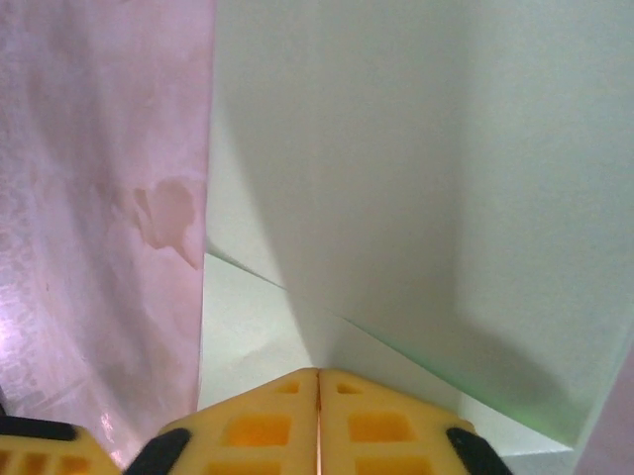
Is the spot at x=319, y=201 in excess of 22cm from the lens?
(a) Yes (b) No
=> (b)
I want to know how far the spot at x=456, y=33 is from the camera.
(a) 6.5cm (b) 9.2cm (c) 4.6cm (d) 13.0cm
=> (a)
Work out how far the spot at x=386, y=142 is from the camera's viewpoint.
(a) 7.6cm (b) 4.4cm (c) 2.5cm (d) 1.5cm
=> (a)
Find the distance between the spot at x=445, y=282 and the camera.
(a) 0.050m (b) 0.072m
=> (b)
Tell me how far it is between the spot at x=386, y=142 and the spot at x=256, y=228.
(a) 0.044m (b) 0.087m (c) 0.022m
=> (a)
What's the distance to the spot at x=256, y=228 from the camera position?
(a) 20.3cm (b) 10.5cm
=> (b)
